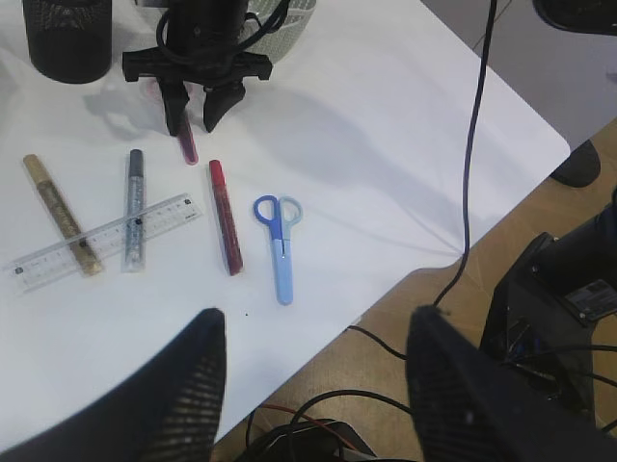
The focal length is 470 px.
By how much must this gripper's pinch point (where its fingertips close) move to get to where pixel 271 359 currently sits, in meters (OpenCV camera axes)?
(-0.036, 0.096, 0.303)

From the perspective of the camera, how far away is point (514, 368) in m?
0.510

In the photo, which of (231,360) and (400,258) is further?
(400,258)

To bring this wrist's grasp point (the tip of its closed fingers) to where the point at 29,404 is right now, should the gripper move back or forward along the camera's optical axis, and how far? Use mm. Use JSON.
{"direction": "forward", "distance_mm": 221}

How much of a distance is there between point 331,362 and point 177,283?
94.4 centimetres

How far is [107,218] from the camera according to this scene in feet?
1.424

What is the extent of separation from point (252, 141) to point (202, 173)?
0.250ft

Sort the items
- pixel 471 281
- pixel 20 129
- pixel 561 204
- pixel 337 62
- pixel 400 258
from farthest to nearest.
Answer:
pixel 561 204 > pixel 471 281 > pixel 337 62 > pixel 400 258 > pixel 20 129

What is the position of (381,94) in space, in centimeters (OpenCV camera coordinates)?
(10.1, -17.1, 67.0)

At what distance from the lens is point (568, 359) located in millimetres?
511

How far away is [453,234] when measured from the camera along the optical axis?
1.908ft

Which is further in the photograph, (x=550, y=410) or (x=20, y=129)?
(x=20, y=129)

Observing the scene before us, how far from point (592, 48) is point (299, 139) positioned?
929 millimetres

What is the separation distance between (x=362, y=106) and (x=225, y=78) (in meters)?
0.245

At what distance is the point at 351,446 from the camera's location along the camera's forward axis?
1.089 metres

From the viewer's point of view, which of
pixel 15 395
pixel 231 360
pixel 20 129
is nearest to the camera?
pixel 15 395

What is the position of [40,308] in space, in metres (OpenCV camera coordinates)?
(-0.211, 0.073, 0.376)

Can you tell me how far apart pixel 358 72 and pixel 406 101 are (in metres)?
0.081

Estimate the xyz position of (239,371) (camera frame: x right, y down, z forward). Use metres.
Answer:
(-0.060, 0.133, 0.407)

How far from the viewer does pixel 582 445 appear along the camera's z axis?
0.211 ft

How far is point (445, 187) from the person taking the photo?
24.43 inches

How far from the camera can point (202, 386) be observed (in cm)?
9.8

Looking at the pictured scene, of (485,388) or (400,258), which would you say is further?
(400,258)

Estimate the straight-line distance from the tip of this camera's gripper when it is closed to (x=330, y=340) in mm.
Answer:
344

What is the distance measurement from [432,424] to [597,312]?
1.708ft

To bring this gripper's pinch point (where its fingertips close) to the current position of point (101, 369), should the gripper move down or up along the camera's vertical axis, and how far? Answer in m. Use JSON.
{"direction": "down", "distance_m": 0.087}

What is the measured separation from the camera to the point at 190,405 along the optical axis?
9.0 cm
